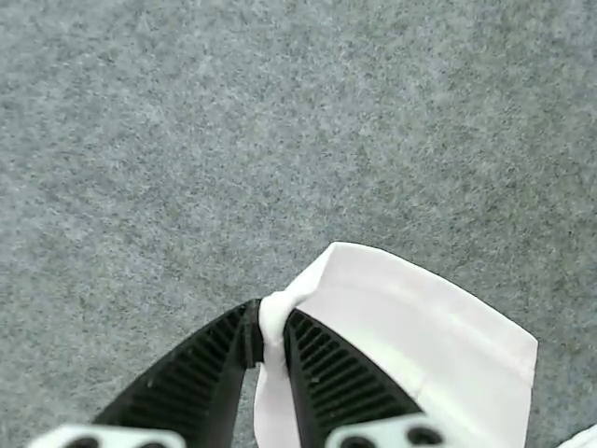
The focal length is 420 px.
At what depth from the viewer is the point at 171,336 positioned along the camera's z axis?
195 millimetres

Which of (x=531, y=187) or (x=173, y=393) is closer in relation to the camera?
(x=173, y=393)

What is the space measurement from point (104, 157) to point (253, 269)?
80mm

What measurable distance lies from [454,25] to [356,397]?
15.6cm

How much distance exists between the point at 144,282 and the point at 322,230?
0.272ft

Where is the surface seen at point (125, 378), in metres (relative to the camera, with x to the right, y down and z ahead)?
(-0.076, 0.074, 0.199)

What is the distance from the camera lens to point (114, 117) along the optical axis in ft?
0.58

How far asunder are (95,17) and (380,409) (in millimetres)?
175

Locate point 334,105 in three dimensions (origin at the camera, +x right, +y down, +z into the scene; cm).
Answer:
(1.9, -4.8, 17.9)

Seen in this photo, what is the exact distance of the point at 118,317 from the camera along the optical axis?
19.3 centimetres

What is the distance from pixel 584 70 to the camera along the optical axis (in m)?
0.18

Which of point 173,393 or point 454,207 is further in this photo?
point 454,207

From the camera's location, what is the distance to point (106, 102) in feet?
0.58

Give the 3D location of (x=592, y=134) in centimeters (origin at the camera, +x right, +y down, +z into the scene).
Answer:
(13.3, -3.7, 18.5)

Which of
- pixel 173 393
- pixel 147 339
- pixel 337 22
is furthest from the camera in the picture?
pixel 147 339

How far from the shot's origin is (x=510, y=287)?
7.70 inches

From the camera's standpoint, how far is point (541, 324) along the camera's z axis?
0.656 ft

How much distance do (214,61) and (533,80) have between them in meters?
0.14

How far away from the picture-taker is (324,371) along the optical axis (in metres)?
0.10

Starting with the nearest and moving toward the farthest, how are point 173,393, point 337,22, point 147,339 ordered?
point 173,393 < point 337,22 < point 147,339

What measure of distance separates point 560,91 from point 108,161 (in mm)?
195

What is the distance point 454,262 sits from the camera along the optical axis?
7.58 inches

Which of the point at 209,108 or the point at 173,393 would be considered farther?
the point at 209,108
